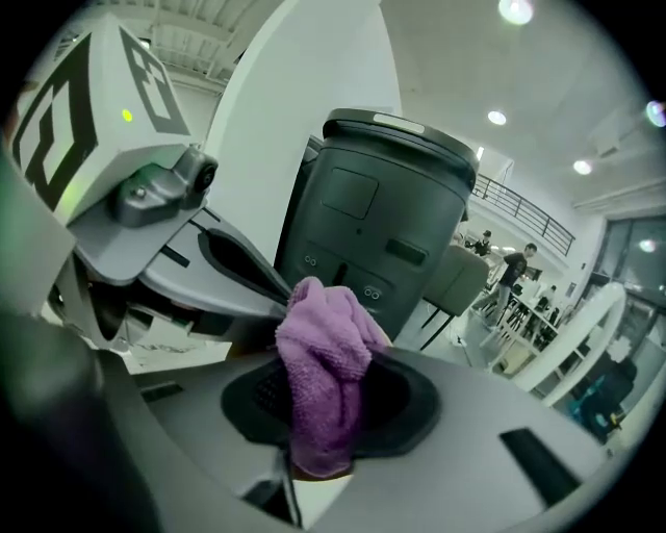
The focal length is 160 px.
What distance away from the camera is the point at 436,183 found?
13.44 inches

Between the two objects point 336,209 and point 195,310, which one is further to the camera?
point 336,209

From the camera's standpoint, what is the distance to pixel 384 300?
0.46 m

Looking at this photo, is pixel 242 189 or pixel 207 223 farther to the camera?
pixel 242 189

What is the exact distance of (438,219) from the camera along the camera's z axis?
36.7cm

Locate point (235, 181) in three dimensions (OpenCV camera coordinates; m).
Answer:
(-0.230, -0.191, 0.309)

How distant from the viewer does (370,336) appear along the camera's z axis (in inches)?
3.68

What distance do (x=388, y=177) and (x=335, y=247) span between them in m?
0.25

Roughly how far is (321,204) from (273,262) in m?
0.27

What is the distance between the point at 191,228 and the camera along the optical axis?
0.220ft

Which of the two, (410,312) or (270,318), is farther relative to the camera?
(410,312)

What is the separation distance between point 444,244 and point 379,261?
19.9 centimetres

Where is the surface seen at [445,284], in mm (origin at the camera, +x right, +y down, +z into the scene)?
(660, 127, 808)

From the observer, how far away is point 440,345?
1.14m

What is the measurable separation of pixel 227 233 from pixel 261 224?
14.65 inches

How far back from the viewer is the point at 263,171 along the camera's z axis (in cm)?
34.8

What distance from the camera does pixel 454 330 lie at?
140.2 centimetres

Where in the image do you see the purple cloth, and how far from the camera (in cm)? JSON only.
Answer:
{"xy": [324, 355], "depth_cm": 7.4}
